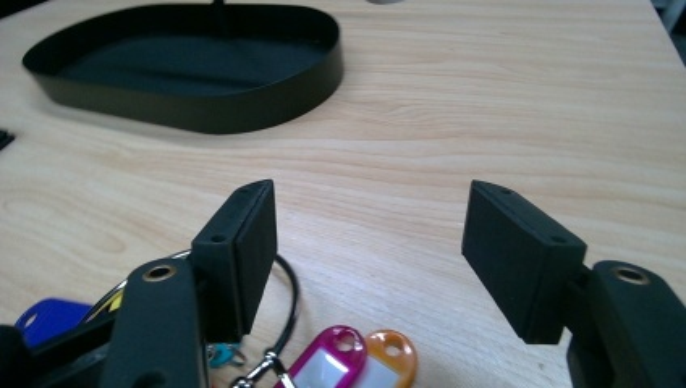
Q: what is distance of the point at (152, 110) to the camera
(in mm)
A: 244 mm
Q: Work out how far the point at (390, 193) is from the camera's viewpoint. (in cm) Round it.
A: 18 cm
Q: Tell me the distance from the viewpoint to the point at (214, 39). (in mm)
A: 351 mm
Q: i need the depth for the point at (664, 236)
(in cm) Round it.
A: 15 cm
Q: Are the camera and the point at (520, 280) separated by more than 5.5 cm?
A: yes
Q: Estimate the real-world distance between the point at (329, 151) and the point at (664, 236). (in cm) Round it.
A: 17 cm
